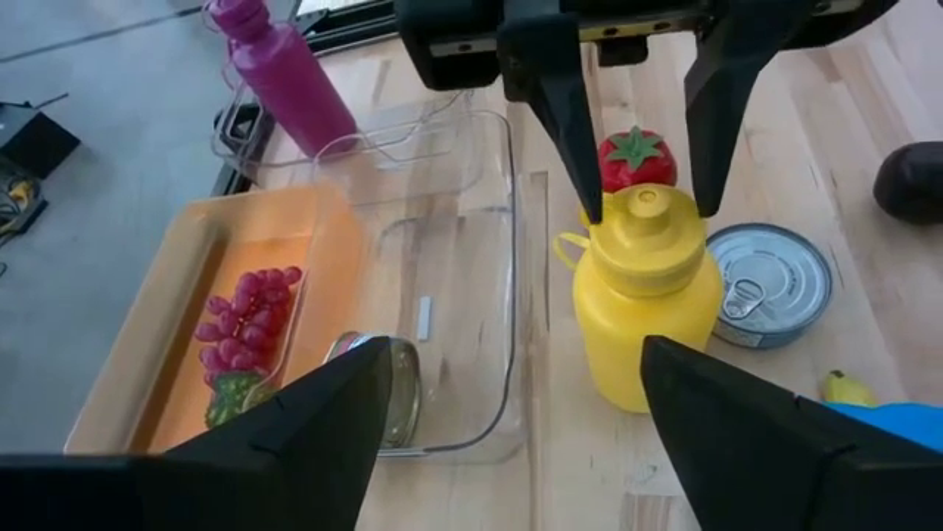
<question>If the robot shifts sideways to the camera's left, does it go away from or toward the red tomato at (637, 161)?</question>
<answer>away from</answer>
<question>In the unaltered camera image, is the red tomato at (637, 161) to the left or right of the gripper?</question>
<answer>right</answer>
